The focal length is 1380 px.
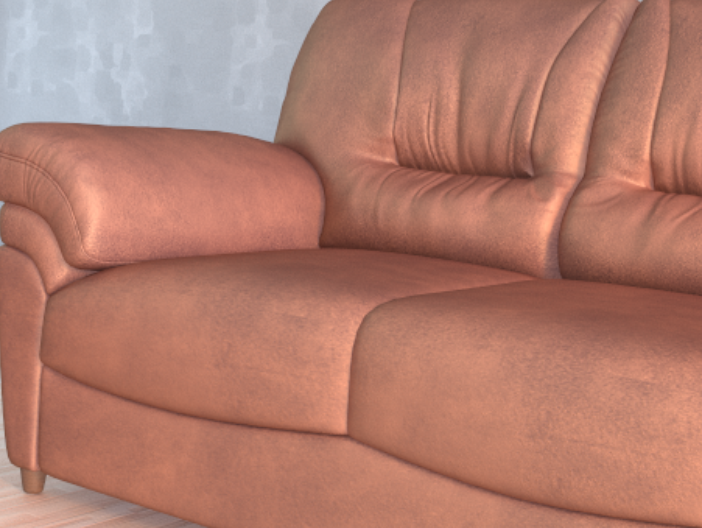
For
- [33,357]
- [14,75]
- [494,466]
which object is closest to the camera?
[494,466]

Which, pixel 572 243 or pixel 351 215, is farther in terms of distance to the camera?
pixel 351 215

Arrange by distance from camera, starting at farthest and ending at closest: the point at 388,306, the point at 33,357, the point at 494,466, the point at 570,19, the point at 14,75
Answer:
the point at 14,75, the point at 570,19, the point at 33,357, the point at 388,306, the point at 494,466

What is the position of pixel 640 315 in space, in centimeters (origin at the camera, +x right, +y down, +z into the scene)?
(40, 7, 196)

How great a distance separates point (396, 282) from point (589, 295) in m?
0.30

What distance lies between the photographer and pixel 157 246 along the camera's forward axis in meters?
2.38

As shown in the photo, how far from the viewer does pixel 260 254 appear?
2417 millimetres

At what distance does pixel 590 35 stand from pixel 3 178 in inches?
43.4

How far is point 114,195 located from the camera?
7.55 feet

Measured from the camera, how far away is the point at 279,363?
2.03m

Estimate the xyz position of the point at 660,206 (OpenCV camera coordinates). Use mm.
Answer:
(523, -97, 2371)

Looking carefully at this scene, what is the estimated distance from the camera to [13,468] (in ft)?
8.44

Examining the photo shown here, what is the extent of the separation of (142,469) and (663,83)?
1119 millimetres

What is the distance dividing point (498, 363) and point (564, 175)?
77 centimetres

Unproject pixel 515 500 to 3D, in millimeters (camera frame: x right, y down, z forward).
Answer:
(218, 314, 1850)

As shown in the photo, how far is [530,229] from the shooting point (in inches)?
97.1

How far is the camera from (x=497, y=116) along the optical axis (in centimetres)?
262

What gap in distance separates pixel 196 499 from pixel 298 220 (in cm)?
73

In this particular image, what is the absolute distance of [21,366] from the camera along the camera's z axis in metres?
2.37

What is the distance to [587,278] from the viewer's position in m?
2.42

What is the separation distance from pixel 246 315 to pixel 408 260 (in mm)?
459

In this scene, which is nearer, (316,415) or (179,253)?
(316,415)

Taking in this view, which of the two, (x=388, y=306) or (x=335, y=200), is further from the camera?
(x=335, y=200)
